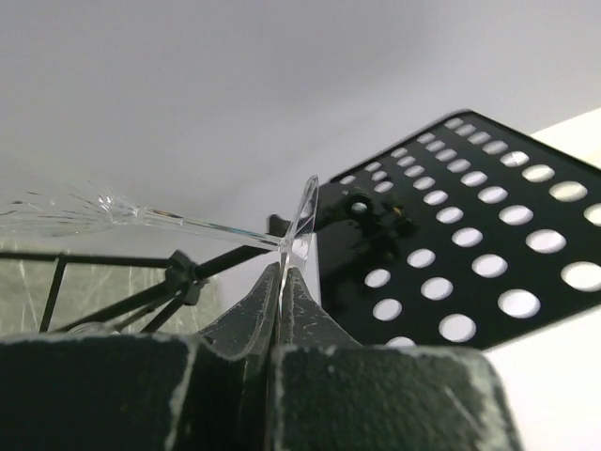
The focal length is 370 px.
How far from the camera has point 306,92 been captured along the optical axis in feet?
1.725

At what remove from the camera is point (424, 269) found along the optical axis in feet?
1.032

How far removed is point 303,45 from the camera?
449 mm

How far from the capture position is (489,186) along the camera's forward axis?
0.360 metres

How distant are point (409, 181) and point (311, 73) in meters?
0.199

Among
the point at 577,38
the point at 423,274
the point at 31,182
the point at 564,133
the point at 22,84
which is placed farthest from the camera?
the point at 564,133

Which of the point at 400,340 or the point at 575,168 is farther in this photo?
the point at 575,168

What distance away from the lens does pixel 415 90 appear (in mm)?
595

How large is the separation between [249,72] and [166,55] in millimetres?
104

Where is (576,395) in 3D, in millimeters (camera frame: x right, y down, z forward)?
(452, 273, 594)

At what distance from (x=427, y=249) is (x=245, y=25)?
0.994 ft

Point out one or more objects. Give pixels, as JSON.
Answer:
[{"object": "stem", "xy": [188, 223]}]

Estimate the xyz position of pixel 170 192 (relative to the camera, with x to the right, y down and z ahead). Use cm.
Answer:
(-22.2, -6.1, 63.1)

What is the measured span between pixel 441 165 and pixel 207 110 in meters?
0.311

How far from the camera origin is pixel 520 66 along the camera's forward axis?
2.026 feet

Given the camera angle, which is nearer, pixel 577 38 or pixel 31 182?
pixel 31 182

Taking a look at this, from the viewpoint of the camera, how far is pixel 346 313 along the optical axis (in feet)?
1.059

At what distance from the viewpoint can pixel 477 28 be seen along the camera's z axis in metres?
0.514
